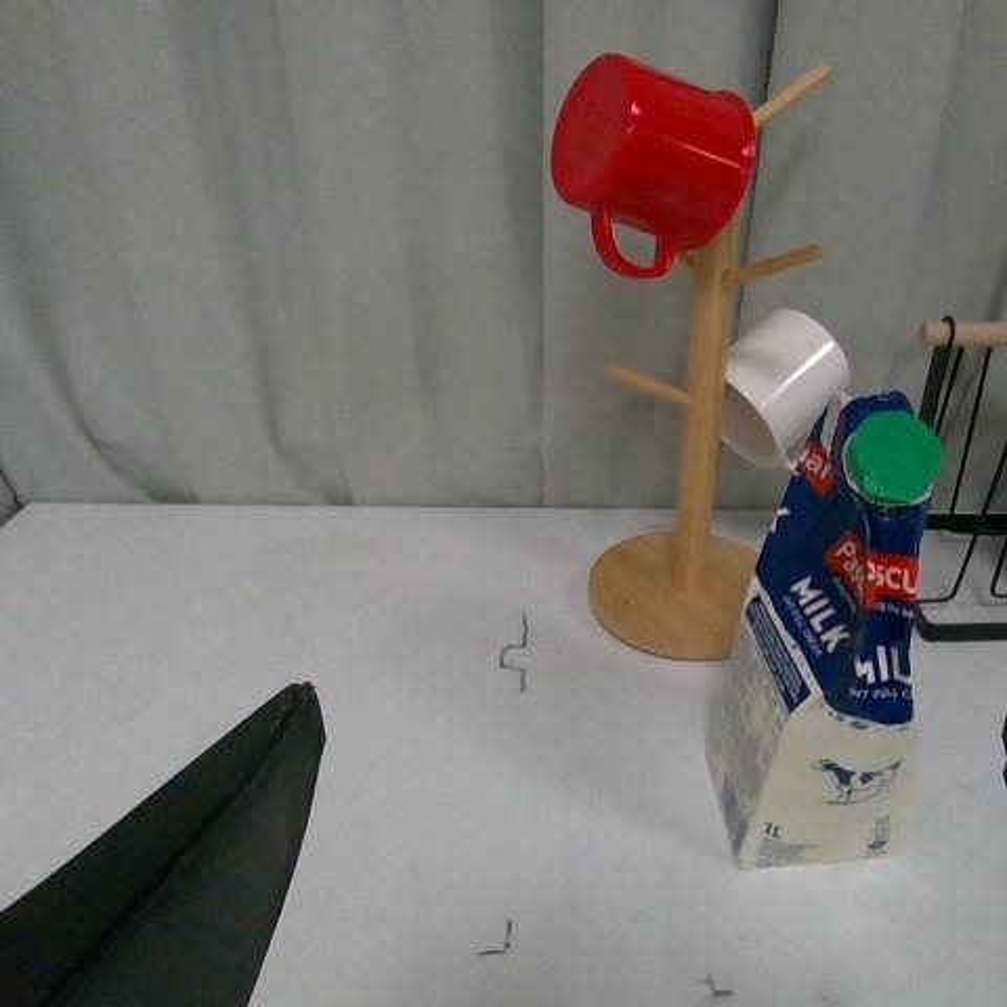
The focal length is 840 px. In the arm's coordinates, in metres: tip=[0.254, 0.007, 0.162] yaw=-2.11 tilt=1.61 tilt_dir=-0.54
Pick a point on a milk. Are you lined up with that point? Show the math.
Milk: at (827, 653)
Where the gripper would land, going straight down: below the picture
Offset right in the picture ≈ 0.093 m
Offset up in the picture ≈ 0.180 m
Picture right, in the arm's axes = (cos(yaw), sin(yaw)) = (cos(-2.11), sin(-2.11)) = (-0.513, -0.858)
Picture up, in the arm's axes = (-sin(yaw), cos(yaw)) = (0.858, -0.513)
Move = offset right · picture right + offset up · picture up = 0.093 · (-0.513, -0.858) + 0.180 · (0.858, -0.513) = (0.107, -0.172) m
Goal = tip + move = (0.254, 0.007) + (0.107, -0.172) = (0.361, -0.165) m
Length of the move = √(0.107² + (-0.172)²) = 0.203 m
Lined up (within 0.02 m)? 0.203 ≥ 0.02, so no
